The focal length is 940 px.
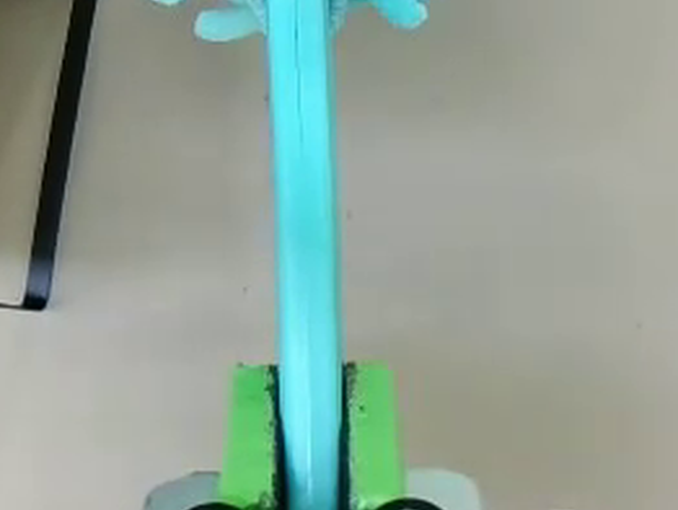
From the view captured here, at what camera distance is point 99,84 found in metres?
0.413

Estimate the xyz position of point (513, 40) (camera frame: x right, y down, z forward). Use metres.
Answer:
(0.080, -0.096, 0.412)

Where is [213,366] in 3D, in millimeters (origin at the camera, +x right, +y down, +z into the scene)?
(-54, 49, 406)

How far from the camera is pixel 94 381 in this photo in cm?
40.6

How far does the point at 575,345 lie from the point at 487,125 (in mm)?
105

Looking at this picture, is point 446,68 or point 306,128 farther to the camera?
point 446,68

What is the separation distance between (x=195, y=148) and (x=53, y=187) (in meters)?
0.068

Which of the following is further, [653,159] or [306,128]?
[653,159]

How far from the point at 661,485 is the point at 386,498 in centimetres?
32.4

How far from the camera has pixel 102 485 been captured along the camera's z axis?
1.325ft

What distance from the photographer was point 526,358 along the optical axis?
1.330ft

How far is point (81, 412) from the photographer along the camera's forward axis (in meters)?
0.406

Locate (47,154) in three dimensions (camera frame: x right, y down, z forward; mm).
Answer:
(-132, -45, 409)

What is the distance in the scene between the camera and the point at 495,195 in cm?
40.9

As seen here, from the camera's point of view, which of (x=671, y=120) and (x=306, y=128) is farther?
(x=671, y=120)

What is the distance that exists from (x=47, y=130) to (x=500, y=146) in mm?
206

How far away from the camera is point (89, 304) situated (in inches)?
16.06

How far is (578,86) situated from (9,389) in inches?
11.56

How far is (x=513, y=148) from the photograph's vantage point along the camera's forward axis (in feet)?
1.344

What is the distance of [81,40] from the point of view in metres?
0.412

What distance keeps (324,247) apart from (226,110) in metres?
0.286
